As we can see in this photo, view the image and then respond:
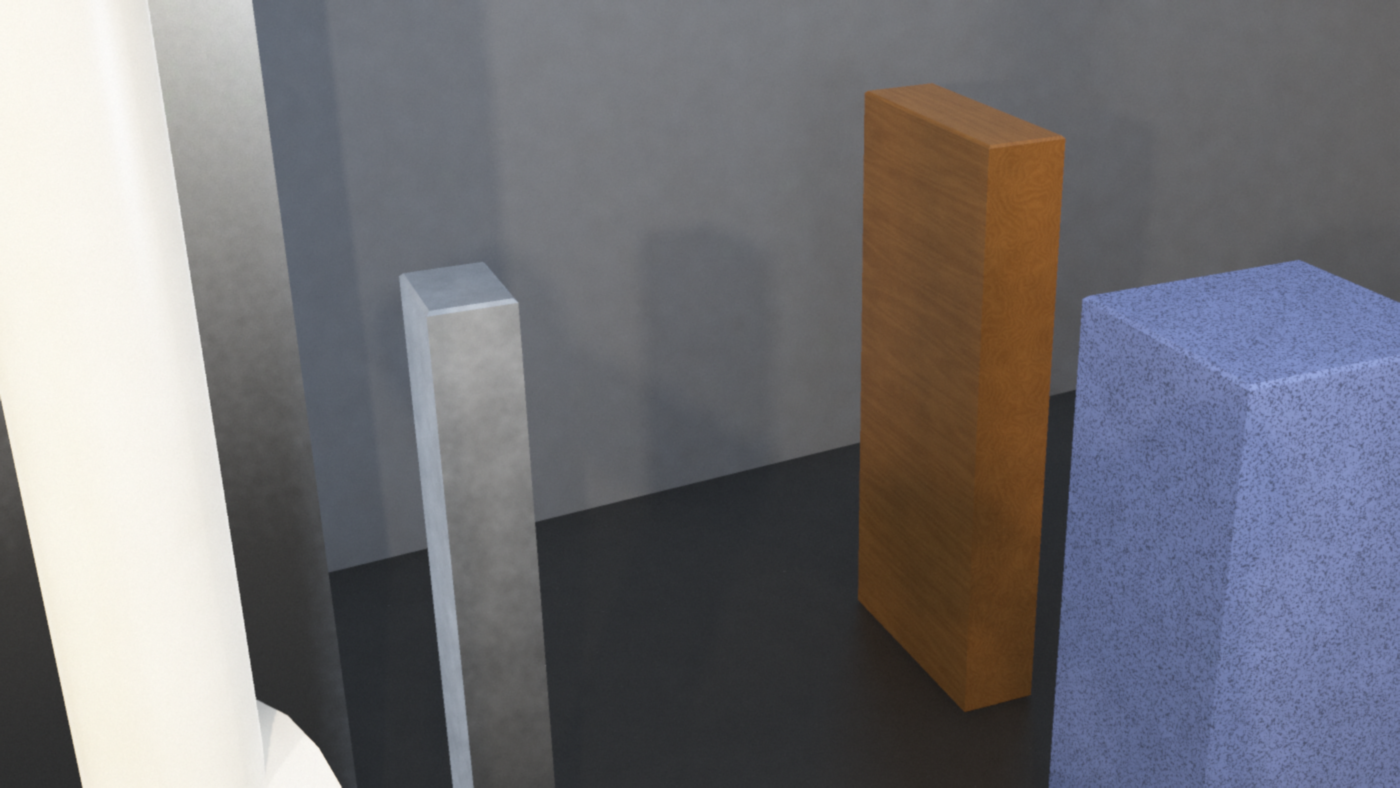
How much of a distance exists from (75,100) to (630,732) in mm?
2204

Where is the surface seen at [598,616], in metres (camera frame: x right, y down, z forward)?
(-0.183, 0.402, 2.949)

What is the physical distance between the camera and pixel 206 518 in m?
0.59

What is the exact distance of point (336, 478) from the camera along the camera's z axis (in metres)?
3.06

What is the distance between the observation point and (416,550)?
319.5 centimetres

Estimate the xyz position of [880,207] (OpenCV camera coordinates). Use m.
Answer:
(0.289, -0.299, 2.618)

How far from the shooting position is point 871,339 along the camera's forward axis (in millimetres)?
2733

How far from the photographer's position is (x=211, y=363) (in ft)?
5.96

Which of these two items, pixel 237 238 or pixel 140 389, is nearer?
pixel 140 389

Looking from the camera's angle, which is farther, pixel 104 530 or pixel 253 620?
pixel 253 620

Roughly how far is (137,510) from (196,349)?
5.9 centimetres

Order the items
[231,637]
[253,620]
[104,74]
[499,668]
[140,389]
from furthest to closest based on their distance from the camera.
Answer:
[253,620] > [499,668] > [231,637] > [140,389] > [104,74]

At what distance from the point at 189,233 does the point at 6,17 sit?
131.0cm

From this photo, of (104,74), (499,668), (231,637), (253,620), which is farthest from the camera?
(253,620)

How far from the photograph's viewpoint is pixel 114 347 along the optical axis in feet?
1.77

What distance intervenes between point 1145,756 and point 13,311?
4.401ft

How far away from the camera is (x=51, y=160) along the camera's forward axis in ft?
1.68

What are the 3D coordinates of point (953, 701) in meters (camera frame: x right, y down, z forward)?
(0.415, 0.503, 2.672)

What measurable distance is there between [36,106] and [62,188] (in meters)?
0.03

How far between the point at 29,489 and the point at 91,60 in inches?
6.11

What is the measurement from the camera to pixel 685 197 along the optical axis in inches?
125.65

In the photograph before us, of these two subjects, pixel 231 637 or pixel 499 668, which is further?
pixel 499 668

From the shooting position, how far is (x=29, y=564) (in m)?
1.82
